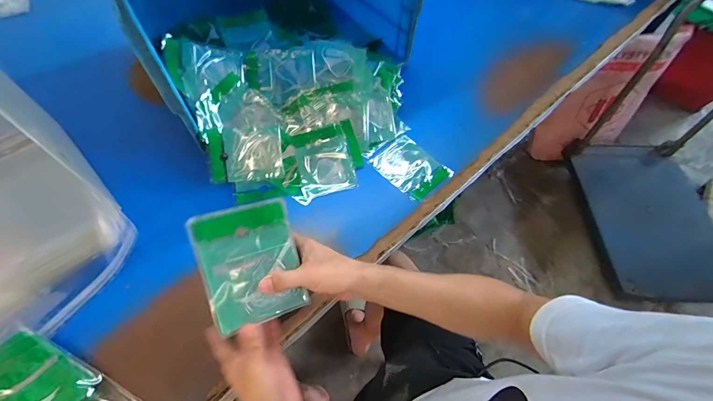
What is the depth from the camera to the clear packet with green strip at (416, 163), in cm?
63.9
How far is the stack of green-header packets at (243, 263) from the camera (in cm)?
37.8
